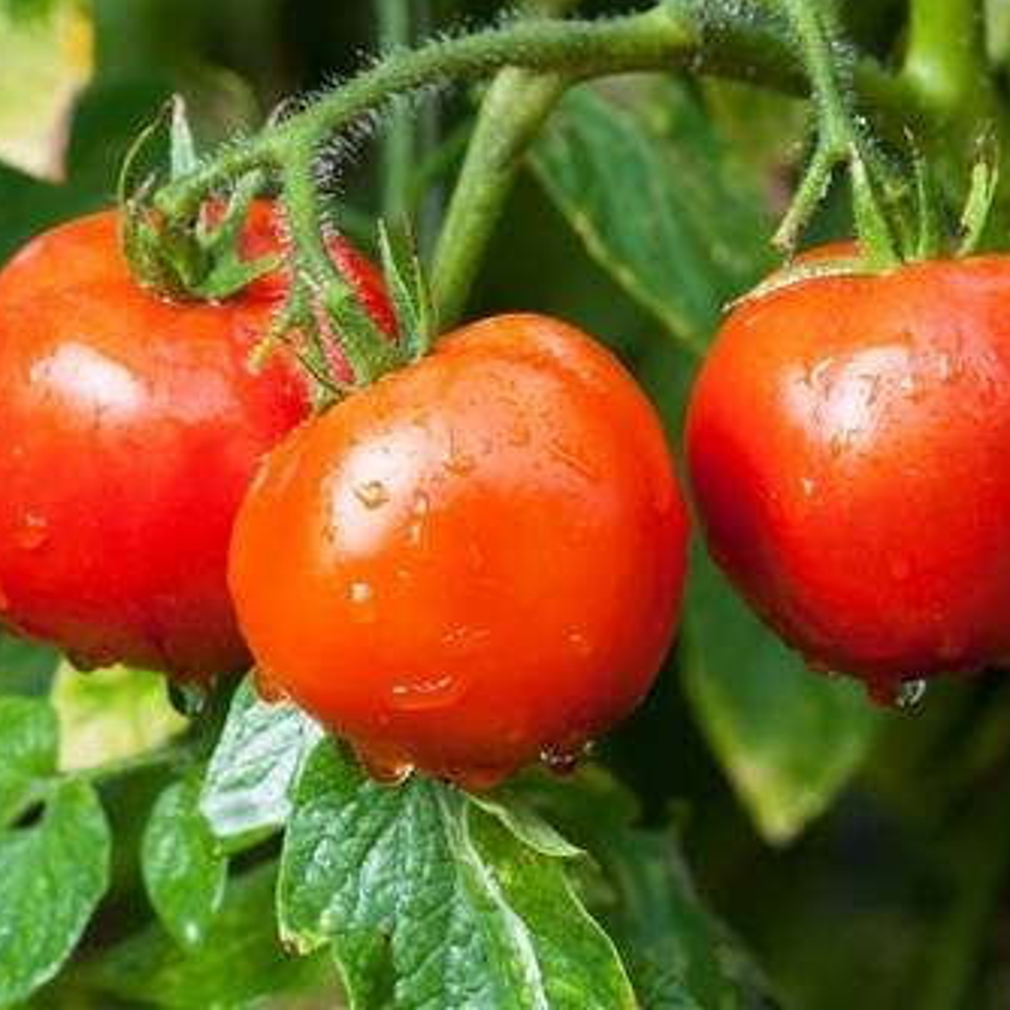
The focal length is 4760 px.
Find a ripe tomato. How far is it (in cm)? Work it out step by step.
Location: (107, 446)
Opposite edges: (58, 645), (258, 204)
Size in the image = √((258 - 58)² + (645 - 204)²) = 484 px
Actual size ≈ 6.5 cm
Distance from the camera = focal length · actual size / size in the image = 4760 · 6.5 / 484 = 63.9 cm
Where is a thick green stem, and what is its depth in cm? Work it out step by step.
Location: (515, 52)
Opposite edges: (158, 198), (781, 34)
Size in the image = √((781 - 158)² + (198 - 34)²) = 644 px
Actual size ≈ 8.9 cm
Distance from the camera = focal length · actual size / size in the image = 4760 · 8.9 / 644 = 65.8 cm
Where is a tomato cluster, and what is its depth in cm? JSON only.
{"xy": [527, 494], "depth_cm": 60.2}
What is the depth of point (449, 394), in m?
0.606
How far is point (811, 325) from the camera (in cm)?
62.6
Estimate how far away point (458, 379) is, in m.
0.608
